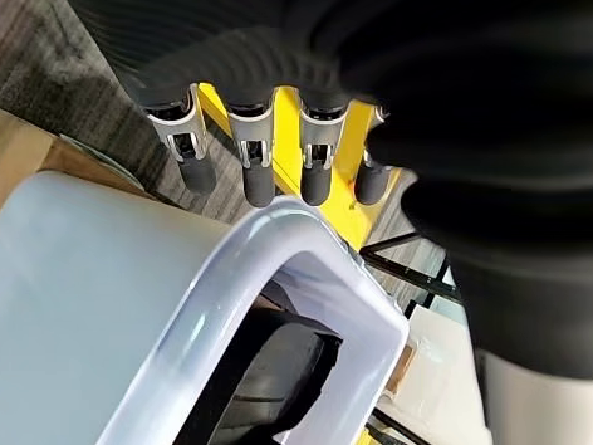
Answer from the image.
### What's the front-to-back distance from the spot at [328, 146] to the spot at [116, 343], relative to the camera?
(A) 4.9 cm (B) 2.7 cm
(A) 4.9 cm

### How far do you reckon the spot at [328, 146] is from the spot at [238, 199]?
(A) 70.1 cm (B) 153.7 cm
(A) 70.1 cm

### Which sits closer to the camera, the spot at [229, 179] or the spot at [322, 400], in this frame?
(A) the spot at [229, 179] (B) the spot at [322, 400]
(B) the spot at [322, 400]

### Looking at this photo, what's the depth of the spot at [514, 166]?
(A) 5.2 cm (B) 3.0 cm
(A) 5.2 cm

